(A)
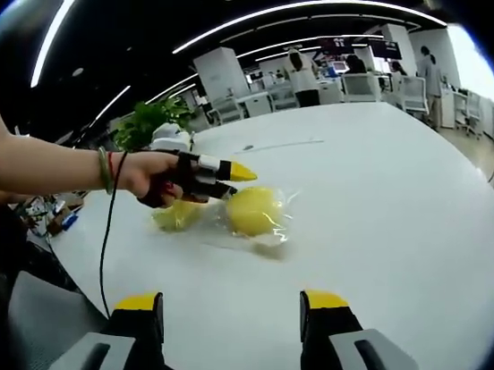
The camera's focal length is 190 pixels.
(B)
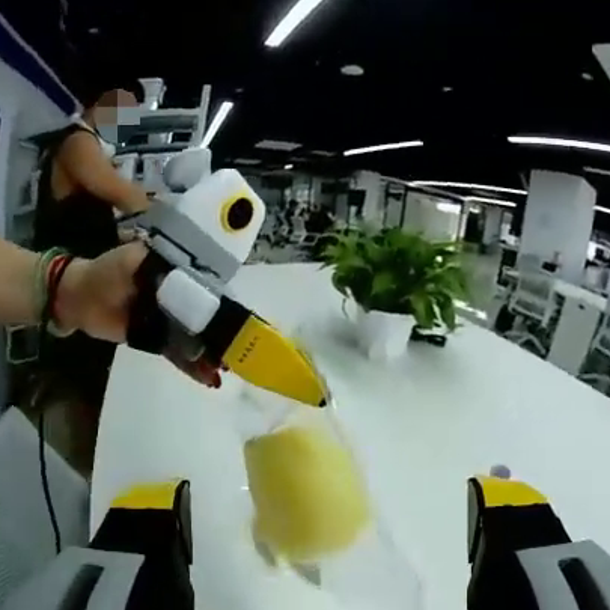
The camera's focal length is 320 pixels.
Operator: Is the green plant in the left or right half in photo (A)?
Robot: left
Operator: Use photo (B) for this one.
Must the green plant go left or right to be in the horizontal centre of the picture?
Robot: left
